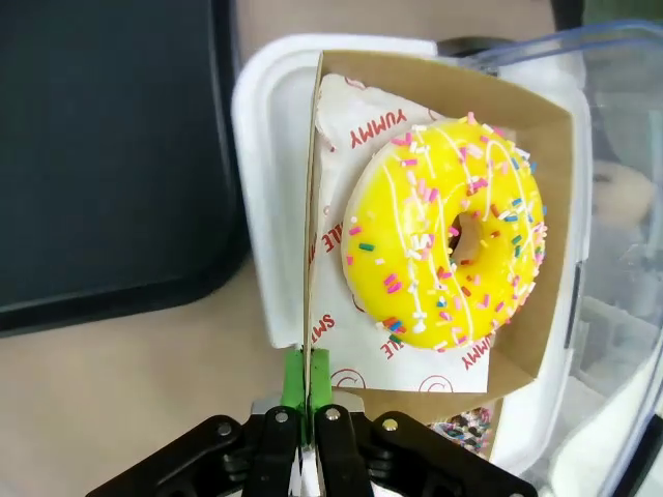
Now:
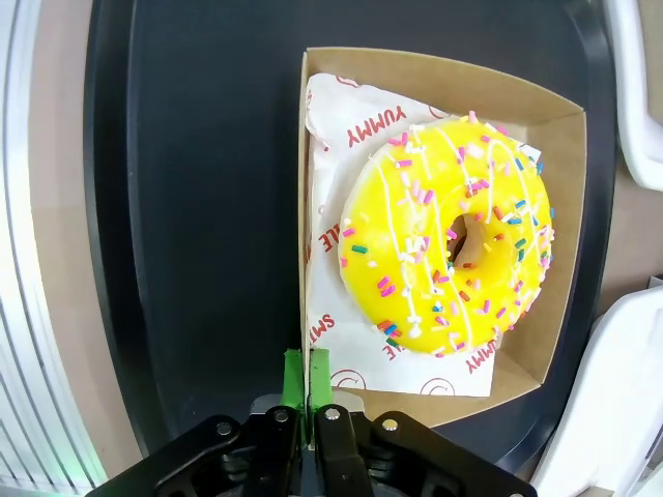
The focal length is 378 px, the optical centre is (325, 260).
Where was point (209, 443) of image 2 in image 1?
on the gripper
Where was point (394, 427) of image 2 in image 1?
on the gripper
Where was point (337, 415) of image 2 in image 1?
on the gripper
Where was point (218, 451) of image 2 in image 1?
on the gripper
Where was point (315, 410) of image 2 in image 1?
on the gripper
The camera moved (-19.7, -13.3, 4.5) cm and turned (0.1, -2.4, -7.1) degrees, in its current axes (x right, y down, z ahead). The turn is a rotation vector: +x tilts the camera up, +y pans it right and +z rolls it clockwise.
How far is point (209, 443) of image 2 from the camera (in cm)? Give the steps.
Same point in image 1: it moves with the camera, so can't triangulate
Estimated depth ≈ 8.4 cm
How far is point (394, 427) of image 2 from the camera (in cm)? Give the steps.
Same point in image 1: it moves with the camera, so can't triangulate
Estimated depth ≈ 9.4 cm
